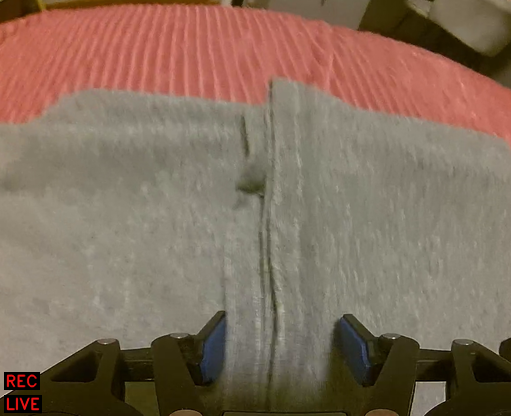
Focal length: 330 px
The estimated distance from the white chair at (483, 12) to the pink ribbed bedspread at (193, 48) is 132.8cm.
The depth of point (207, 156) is 20.6cm.
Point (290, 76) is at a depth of 30.6cm.
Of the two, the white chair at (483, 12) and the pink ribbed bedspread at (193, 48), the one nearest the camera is the pink ribbed bedspread.
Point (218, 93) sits 26.9cm from the camera.
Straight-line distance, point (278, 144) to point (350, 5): 135.7cm.
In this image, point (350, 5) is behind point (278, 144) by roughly 99.5cm.
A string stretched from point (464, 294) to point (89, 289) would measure 21.7cm.
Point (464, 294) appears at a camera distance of 17.1cm.
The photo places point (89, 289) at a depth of 15.4cm.
